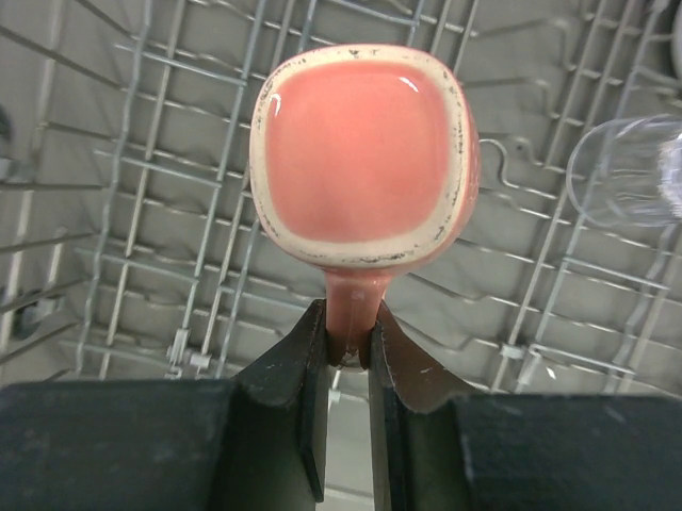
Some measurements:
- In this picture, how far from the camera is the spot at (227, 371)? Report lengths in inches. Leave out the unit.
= 10.4
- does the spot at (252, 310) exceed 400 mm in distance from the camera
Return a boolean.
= False
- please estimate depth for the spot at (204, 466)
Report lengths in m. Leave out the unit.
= 0.032
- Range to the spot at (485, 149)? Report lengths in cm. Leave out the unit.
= 25.0
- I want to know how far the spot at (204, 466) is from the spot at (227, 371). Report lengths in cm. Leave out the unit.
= 24.7
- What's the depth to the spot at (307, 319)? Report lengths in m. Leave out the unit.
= 0.122
